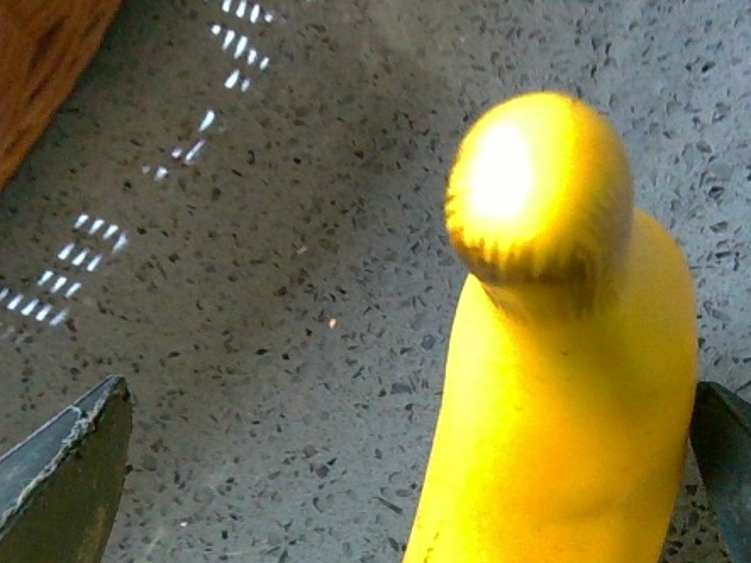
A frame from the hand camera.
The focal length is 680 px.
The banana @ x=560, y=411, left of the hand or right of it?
Right.
